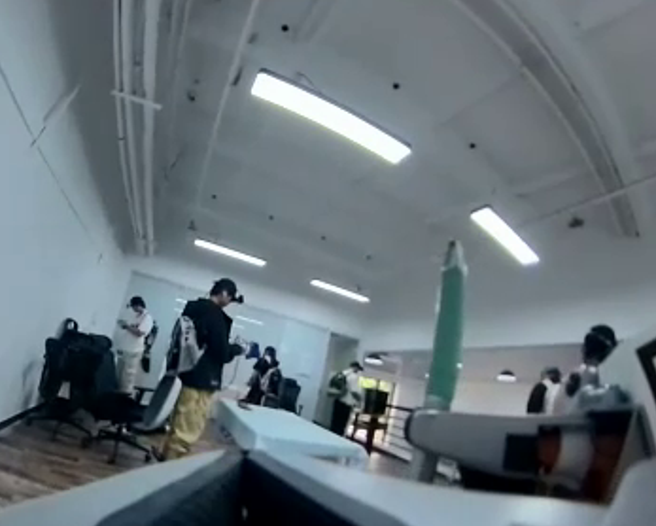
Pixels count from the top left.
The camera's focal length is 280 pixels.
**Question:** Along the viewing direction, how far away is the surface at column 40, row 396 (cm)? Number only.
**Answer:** 173.8

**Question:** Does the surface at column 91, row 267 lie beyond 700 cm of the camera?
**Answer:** No

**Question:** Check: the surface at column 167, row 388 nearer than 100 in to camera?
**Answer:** Yes

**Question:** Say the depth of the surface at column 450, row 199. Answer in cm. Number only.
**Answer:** 385.9

